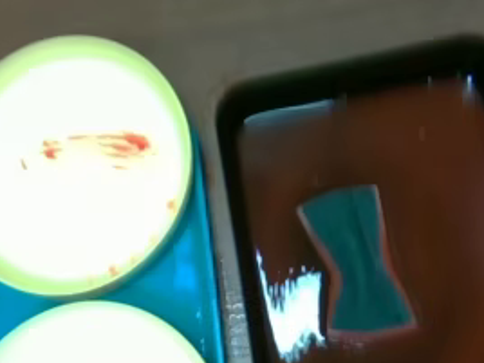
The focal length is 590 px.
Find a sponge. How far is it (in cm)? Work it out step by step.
Pixel: (369, 309)
Edges: (337, 191), (373, 336)
Apparent size = sqrt((373 - 337)^2 + (336 - 191)^2) = 149 px
Physical size ≈ 9.4 cm
Depth = focal length * physical size / apparent size = 590 * 9.4 / 149 = 37.2 cm
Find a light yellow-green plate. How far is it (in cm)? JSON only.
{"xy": [67, 148], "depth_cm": 43.1}
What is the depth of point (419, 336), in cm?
36.3
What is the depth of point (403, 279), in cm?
37.3
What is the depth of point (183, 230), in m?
0.410
